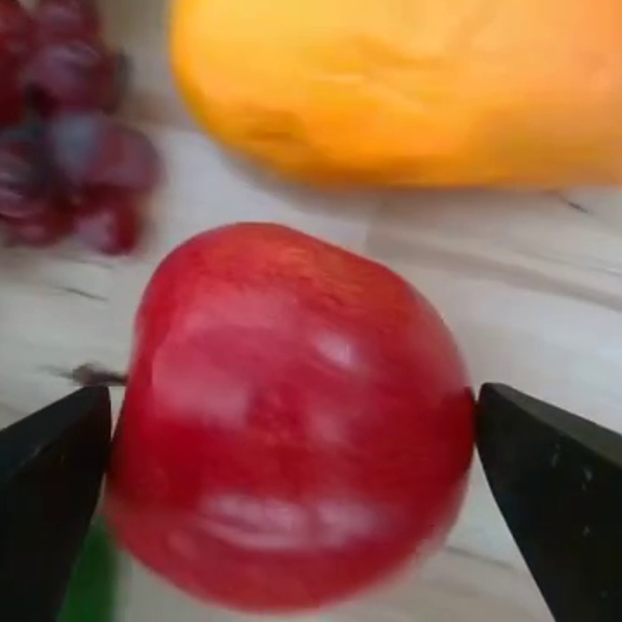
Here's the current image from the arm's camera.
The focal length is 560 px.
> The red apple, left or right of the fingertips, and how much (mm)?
2mm to the left, approximately.
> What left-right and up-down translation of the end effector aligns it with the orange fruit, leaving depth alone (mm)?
About 27mm to the right and 59mm up.
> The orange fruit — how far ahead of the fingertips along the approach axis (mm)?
24mm more.
